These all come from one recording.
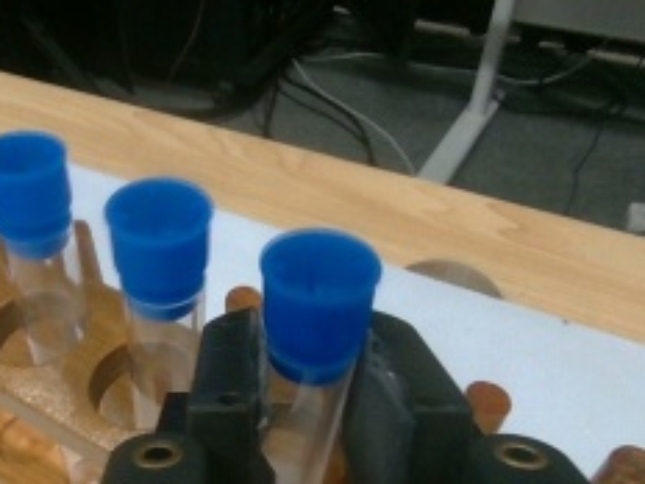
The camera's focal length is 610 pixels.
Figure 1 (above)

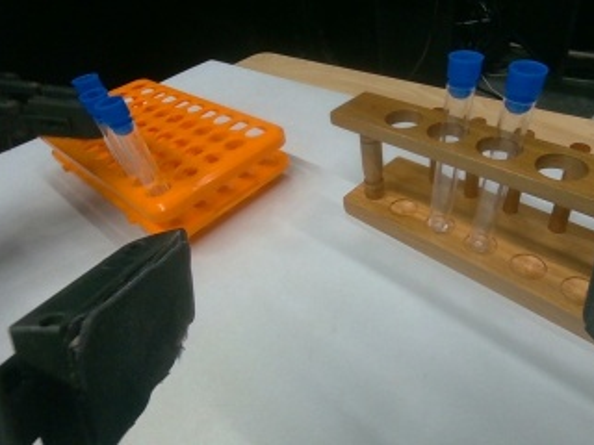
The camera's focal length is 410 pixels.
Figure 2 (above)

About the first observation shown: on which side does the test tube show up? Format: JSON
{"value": "left"}
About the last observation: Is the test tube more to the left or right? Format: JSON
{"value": "right"}
